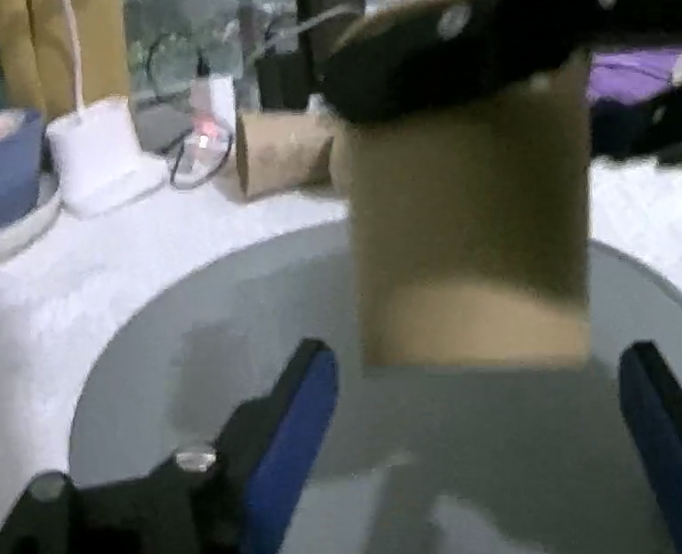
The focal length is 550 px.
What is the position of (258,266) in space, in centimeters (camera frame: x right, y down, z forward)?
(-5.4, -0.6, 34.9)

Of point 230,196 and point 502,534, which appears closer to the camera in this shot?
point 502,534

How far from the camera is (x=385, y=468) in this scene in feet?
0.659

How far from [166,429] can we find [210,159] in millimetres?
341

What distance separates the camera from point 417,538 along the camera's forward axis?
171mm

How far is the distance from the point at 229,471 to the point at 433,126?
7.5 centimetres

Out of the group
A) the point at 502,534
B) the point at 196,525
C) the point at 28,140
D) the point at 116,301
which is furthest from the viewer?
the point at 28,140

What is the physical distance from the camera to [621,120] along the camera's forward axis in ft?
0.466

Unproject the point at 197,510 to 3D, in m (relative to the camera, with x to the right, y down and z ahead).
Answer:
(-0.023, 0.035, 0.076)

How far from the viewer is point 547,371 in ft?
0.767

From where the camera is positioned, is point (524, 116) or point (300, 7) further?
point (300, 7)

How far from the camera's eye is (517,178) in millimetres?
103

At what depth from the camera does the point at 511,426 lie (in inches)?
8.24

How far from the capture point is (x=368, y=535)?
6.89 inches

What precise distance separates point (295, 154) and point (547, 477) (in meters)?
0.320

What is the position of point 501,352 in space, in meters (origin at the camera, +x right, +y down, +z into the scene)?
(0.031, 0.015, 0.105)

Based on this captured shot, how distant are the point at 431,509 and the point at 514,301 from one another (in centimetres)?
11.0

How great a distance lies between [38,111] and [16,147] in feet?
0.271

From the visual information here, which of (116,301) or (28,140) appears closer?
(116,301)

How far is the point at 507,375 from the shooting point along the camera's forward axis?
0.235 metres

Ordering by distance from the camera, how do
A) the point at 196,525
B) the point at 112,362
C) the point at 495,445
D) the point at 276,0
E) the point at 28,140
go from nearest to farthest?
the point at 196,525, the point at 495,445, the point at 112,362, the point at 28,140, the point at 276,0

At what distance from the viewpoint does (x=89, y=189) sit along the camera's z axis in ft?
1.554

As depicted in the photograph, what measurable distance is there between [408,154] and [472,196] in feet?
0.051
